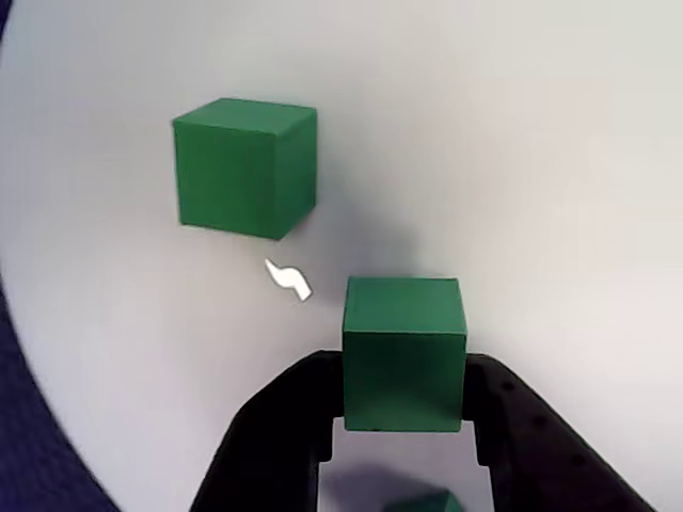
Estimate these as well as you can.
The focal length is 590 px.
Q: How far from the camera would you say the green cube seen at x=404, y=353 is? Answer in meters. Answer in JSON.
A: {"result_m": 0.098}
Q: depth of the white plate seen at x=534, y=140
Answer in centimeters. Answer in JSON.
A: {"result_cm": 10.4}
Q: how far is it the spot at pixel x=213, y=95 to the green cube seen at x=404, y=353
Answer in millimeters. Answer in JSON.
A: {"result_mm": 63}
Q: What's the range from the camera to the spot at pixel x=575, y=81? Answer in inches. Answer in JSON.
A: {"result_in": 3.8}
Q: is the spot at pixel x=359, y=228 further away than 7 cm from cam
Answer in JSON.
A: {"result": true}
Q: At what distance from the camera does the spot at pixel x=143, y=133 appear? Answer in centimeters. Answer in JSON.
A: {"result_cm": 11.7}
